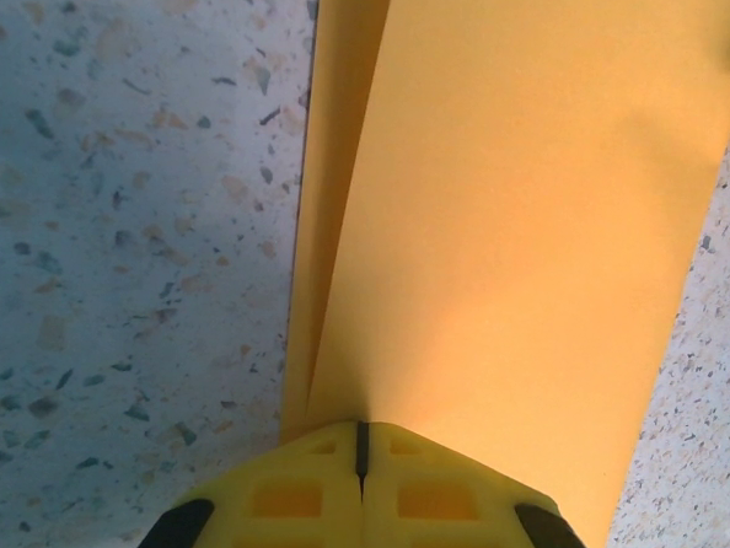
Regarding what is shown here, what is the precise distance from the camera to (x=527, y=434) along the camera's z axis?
0.12m

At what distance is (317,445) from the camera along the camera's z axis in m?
0.08

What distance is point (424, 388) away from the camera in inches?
3.77

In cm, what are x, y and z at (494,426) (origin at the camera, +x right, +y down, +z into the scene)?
(2.9, 3.5, 10.9)

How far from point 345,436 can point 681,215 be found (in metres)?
0.10

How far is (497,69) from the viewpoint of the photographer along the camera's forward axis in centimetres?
8.0

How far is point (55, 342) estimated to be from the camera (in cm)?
6.5

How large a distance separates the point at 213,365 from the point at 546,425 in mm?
83

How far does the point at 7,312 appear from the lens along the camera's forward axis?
62 millimetres

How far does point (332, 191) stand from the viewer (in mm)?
76

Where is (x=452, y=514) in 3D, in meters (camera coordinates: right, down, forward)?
(0.013, 0.036, 0.072)

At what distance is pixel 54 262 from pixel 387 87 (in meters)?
0.05

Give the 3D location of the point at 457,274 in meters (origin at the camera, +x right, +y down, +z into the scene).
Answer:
(0.017, 0.000, 0.090)

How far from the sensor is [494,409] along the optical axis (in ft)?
0.35

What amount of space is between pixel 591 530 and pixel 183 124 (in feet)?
0.52

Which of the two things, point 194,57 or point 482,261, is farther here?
point 482,261

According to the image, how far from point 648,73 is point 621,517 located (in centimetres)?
13.1

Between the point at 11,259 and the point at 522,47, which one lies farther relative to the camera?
the point at 522,47

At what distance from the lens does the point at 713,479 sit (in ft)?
0.56

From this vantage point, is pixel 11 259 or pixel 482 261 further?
pixel 482 261

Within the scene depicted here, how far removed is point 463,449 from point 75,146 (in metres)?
0.09
